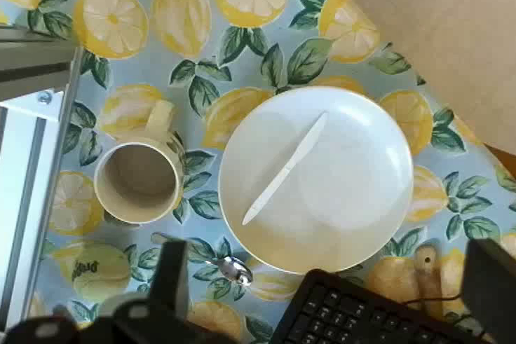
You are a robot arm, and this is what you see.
If a marble started at the handle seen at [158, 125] and rolled straight toward the right edge of the photo, would it cross the photo's centre line?
=> Yes.
If you covered the half of the photo that does show the part of the black keyboard seen at [345, 326], which half would stay visible, left or right?
=> Left.
